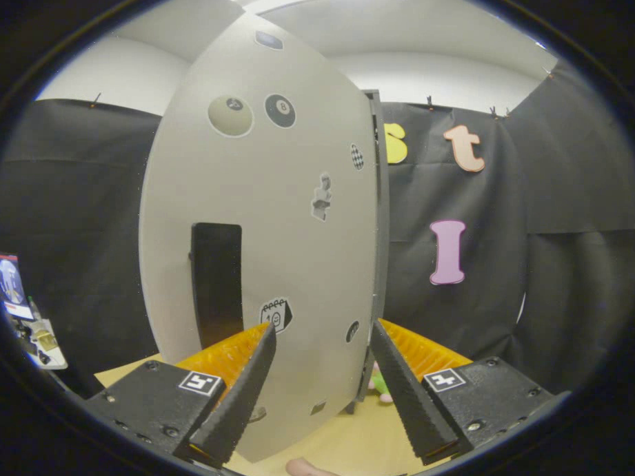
[request] How far back from the lens is point (475, 160)?
[reply] around 72.6 cm
[request] Checking: how far is point (444, 308) from point (418, 313)?
[reply] around 12.0 cm
[request] Estimate the distance between the camera and point (418, 313).
[reply] around 83.5 cm
[request] Guess how far point (469, 271) is from the lens.
[reply] around 75.1 cm
[request] How much distance separates the camera from point (444, 308)?
[reply] around 79.0 cm
[request] What's the camera's distance to point (410, 317)?
[reply] around 84.7 cm
[request] How far back from the lens is point (447, 161)?
[reply] around 78.3 cm
